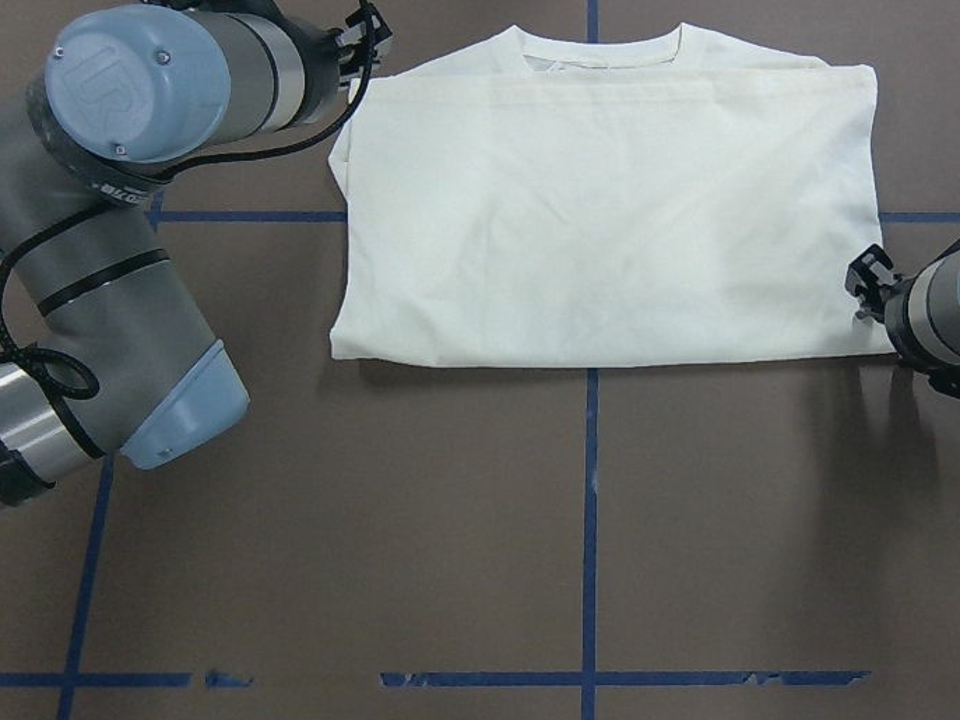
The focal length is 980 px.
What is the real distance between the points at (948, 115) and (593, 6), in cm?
36.6
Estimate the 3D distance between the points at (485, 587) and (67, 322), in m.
0.378
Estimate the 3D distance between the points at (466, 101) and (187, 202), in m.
0.272
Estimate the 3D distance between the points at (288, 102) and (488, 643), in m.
0.429
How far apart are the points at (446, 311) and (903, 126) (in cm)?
46.9
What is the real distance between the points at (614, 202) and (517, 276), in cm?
11.4
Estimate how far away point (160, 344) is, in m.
0.549
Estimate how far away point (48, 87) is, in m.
0.487
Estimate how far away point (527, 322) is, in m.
0.843
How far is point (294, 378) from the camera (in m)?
0.847
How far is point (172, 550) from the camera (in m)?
0.790
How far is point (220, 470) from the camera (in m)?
0.817
